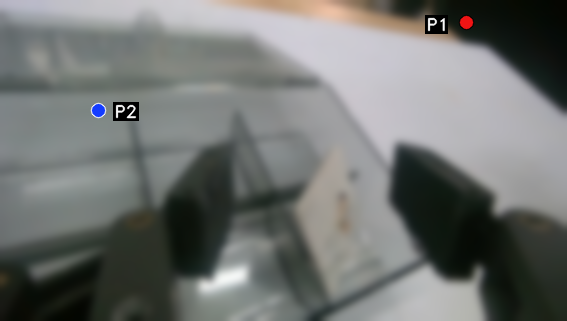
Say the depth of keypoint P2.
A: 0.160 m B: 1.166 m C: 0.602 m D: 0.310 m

A

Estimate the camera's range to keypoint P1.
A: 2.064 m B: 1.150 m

B

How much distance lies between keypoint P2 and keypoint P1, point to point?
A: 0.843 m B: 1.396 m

B

